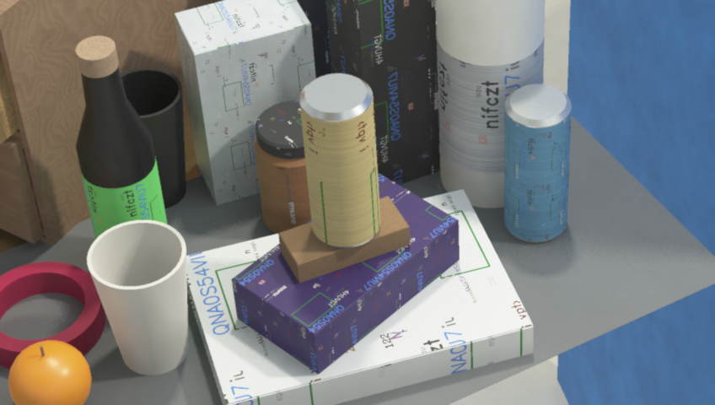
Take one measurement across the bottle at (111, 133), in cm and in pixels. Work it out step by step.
Real size ~ 5.6 cm
Opposite edges: (77, 141), (147, 126)
Size in pixels = sqrt((147 - 77)**2 + (141 - 126)**2) = 72 px
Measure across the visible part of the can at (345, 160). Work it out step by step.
Real size ~ 5.2 cm
Opposite edges: (306, 164), (376, 157)
Size in pixels = sqrt((376 - 306)**2 + (164 - 157)**2) = 70 px
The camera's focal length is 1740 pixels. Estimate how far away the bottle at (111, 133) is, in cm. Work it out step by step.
Distance from the camera = focal length * real size / size in pixels = 1740 * 5.6 / 72 = 135.3 cm
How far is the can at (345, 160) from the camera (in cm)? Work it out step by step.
Distance from the camera = focal length * real size / size in pixels = 1740 * 5.2 / 70 = 129.3 cm
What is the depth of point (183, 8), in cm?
153.4
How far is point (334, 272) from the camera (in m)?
1.340
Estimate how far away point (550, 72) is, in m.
2.995
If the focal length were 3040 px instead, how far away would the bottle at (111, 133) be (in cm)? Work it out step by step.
Distance from the camera = focal length * real size / size in pixels = 3040 * 5.6 / 72 = 236.4 cm
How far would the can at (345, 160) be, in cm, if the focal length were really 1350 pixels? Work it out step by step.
Distance from the camera = focal length * real size / size in pixels = 1350 * 5.2 / 70 = 100.3 cm
